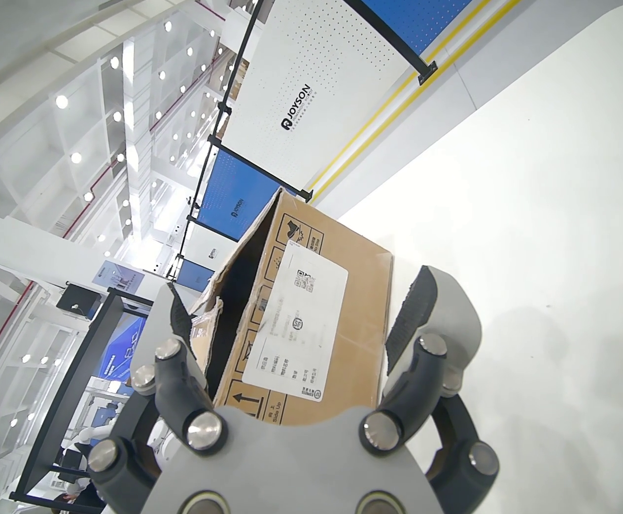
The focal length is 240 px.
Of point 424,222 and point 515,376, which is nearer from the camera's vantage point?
point 515,376

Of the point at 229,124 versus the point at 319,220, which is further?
the point at 229,124

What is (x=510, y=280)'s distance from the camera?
0.586ft

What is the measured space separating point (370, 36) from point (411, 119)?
592 mm

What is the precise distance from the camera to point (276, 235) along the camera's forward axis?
222 mm

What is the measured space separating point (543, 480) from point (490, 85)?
4.937 ft

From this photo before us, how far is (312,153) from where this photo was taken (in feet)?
6.23

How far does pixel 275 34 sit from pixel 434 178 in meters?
1.79

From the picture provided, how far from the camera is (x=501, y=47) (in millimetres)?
1073

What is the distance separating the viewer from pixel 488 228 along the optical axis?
0.21m

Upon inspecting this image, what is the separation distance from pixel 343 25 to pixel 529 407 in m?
1.99

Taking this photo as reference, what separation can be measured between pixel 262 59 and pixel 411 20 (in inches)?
37.47

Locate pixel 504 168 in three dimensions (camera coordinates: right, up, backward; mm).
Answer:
(181, 82, -217)

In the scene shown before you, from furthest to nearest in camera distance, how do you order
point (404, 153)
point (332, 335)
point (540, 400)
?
point (404, 153) → point (332, 335) → point (540, 400)

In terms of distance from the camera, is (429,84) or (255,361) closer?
(255,361)

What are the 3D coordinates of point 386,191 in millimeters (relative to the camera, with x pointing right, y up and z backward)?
(117, 100, -374)

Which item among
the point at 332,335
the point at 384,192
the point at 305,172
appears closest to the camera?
the point at 332,335

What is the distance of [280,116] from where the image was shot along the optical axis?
64.78 inches

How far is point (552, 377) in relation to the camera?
13.6 cm

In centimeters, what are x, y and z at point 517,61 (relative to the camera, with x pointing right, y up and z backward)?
(91.7, 86.9, -96.4)

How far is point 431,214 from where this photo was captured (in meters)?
0.28

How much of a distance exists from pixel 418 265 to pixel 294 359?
6.45 inches

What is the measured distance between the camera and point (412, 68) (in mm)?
1636
